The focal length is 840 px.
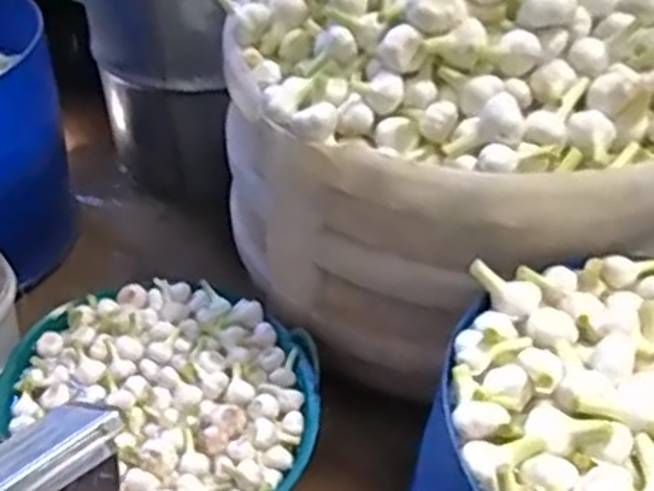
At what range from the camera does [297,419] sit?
1362mm

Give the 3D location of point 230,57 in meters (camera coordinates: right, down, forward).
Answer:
(-0.163, -0.307, 1.417)

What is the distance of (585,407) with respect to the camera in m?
1.00

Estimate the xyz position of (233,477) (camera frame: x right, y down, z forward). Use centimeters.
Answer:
(-14.3, 35.8, 126.9)

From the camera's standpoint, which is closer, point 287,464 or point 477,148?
point 477,148

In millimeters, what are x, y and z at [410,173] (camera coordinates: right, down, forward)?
(108, -94, 1205)

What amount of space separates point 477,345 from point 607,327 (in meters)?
0.16

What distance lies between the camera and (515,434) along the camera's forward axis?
965mm

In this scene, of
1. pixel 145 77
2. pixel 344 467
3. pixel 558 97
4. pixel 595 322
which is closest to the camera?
pixel 595 322

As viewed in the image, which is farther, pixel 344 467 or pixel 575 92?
pixel 344 467

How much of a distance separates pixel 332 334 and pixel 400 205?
376mm

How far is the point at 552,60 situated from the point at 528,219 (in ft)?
0.75

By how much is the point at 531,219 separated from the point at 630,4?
0.36 meters

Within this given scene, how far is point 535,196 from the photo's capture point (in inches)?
46.24

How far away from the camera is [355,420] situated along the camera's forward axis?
1.46 metres

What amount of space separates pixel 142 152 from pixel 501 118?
1125 millimetres

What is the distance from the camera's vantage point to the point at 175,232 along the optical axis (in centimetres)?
203.4

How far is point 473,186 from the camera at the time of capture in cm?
117.7

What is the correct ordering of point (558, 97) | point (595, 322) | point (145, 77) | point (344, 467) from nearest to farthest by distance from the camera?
point (595, 322) < point (558, 97) < point (344, 467) < point (145, 77)

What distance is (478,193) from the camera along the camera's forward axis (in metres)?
1.18

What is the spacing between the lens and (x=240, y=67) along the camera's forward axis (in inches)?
54.38

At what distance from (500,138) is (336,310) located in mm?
431

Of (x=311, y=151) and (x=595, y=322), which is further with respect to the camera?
(x=311, y=151)
